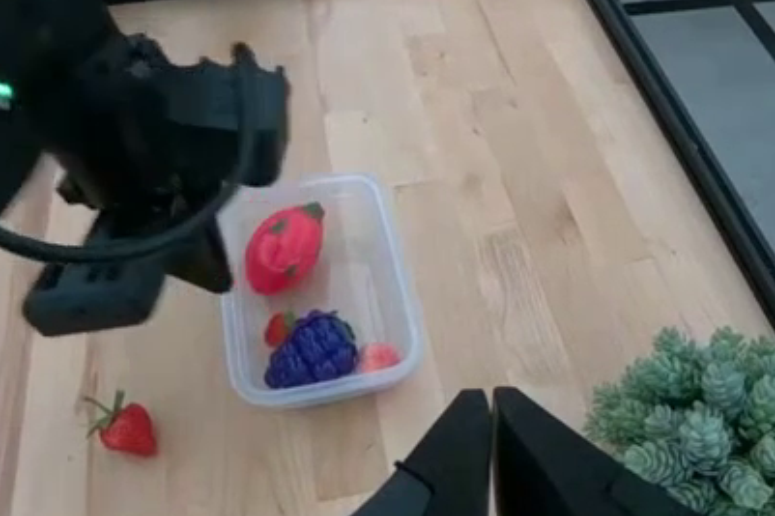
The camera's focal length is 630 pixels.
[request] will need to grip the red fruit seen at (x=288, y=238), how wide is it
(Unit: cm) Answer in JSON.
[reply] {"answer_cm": 5.2}
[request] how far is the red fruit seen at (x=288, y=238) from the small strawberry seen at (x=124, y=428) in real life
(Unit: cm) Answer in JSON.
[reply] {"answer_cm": 16.3}
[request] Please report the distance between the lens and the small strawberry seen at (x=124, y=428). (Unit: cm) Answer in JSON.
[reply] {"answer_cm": 38.8}
